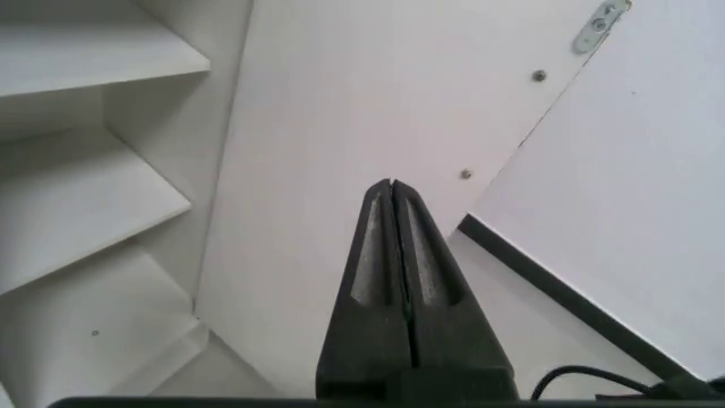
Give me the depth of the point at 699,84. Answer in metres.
0.448
